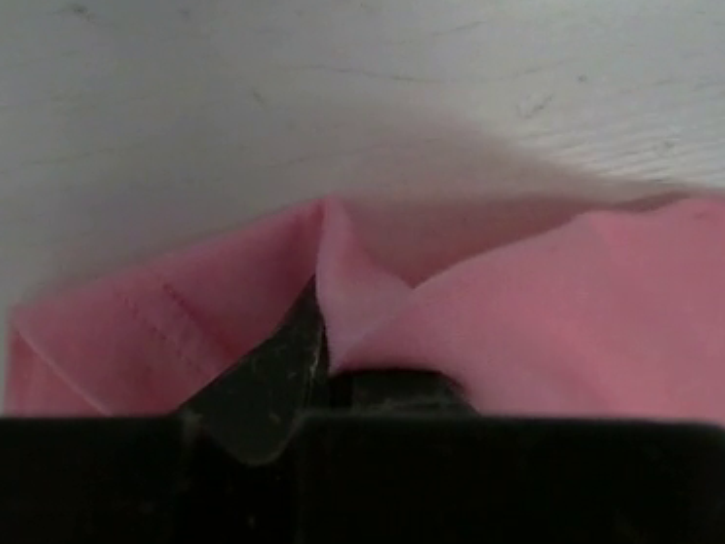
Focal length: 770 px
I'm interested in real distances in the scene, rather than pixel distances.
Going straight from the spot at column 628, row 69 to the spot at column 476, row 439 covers 4.7 in.
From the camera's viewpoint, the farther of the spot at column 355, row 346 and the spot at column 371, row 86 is the spot at column 371, row 86.
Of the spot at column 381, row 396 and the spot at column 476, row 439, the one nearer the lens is the spot at column 476, row 439.
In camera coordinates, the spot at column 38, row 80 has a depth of 5.5 in.
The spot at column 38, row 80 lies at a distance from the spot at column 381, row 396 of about 3.7 in.
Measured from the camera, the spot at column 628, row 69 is 5.4 in away.
